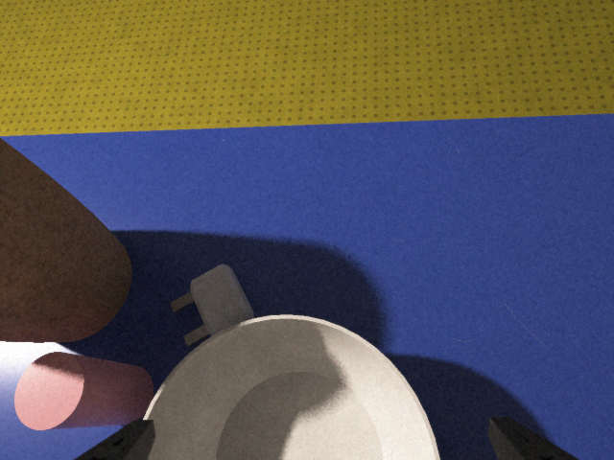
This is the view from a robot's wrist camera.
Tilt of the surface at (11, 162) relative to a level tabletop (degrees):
89°
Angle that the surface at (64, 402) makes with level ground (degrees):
0°
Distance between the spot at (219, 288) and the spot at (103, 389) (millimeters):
74 mm
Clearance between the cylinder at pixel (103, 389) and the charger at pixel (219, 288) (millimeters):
29 mm
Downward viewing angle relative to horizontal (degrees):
66°
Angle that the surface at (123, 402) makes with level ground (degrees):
90°
